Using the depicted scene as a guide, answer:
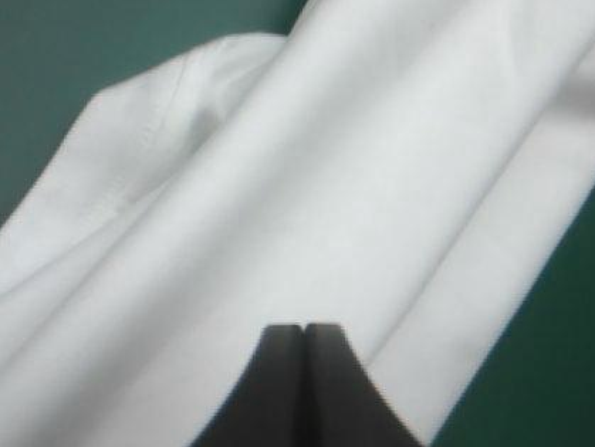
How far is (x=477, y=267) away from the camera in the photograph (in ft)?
0.804

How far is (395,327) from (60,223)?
104 millimetres

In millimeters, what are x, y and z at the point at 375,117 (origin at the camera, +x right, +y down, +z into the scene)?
(25, -34, 220)

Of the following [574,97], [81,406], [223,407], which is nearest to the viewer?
[223,407]

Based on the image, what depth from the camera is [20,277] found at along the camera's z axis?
0.617 ft

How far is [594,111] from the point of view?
0.896ft

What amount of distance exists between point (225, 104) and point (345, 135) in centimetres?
3.8

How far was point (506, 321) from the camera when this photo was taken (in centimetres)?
24.7

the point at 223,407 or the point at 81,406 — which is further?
the point at 81,406

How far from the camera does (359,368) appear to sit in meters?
0.100

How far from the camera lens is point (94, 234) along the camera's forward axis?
0.639 ft

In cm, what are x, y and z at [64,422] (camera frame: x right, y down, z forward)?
(-5.8, 4.9, 17.9)

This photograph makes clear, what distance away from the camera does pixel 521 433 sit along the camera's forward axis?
0.245m

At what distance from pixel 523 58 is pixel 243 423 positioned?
19.2 centimetres

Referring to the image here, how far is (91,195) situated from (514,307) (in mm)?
149

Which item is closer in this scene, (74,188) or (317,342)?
(317,342)

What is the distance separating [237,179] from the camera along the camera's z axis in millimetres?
201

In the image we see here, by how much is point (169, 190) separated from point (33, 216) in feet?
0.120

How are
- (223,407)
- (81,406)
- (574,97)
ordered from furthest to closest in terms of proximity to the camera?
1. (574,97)
2. (81,406)
3. (223,407)

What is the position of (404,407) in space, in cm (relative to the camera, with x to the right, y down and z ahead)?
(3.4, 5.9, 22.7)

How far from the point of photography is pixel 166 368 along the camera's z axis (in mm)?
191

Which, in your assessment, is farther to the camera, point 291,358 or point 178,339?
point 178,339

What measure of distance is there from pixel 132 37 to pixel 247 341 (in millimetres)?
98
